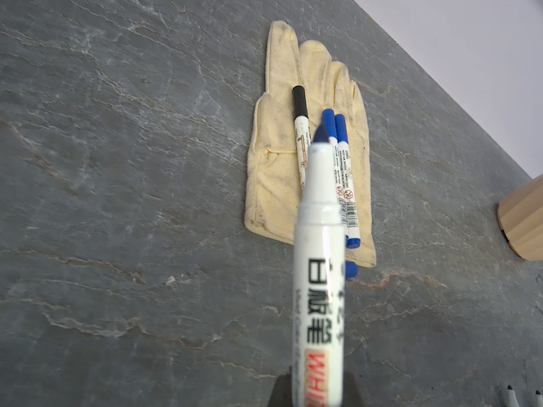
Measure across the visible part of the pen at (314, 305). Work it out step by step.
True size ≈ 1.2 cm
Endpoints: (292, 305), (343, 306)
Size in pixels = √((343 − 292)² + (306 − 305)²) = 51 px
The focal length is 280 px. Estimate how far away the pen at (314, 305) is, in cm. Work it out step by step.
Depth = focal length × true size / size in pixels = 280 × 1.2 / 51 = 6.6 cm
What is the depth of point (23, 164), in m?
0.157
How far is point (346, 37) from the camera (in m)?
0.412
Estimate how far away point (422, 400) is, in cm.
25.1
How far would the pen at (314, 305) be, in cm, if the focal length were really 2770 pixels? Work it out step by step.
Depth = focal length × true size / size in pixels = 2770 × 1.2 / 51 = 65.2 cm
